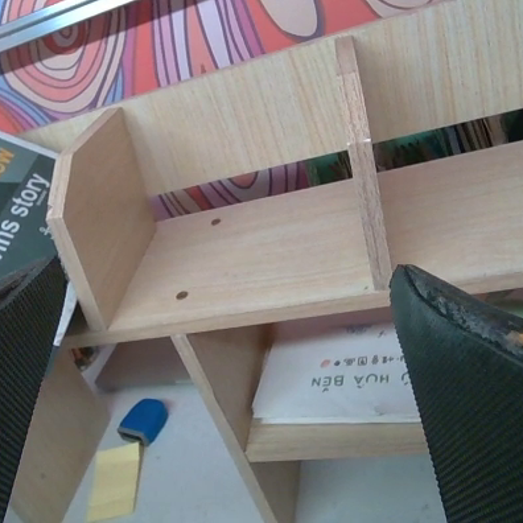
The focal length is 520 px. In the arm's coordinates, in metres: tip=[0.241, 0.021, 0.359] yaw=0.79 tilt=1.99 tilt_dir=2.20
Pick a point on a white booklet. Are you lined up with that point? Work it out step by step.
White booklet: at (334, 370)
Spot straight below the gripper: (324, 505)
Gap right in the picture ~ 0.009 m
Gap up in the picture ~ 0.180 m
Picture right, in the arm's axes = (cos(yaw), sin(yaw)) = (cos(0.79), sin(0.79)) = (0.704, 0.710)
Picture up, in the arm's axes = (-sin(yaw), cos(yaw)) = (-0.710, 0.704)
Move = gap right * picture right + gap up * picture up = 0.009 * (0.704, 0.710) + 0.180 * (-0.710, 0.704) = (-0.121, 0.133) m
Target = tip + move = (0.241, 0.021) + (-0.121, 0.133) = (0.120, 0.154) m
Distance to move = sqrt((-0.121)**2 + 0.133**2) = 0.180 m
Lined up (within 0.02 m)? 0.180 >= 0.02, so no
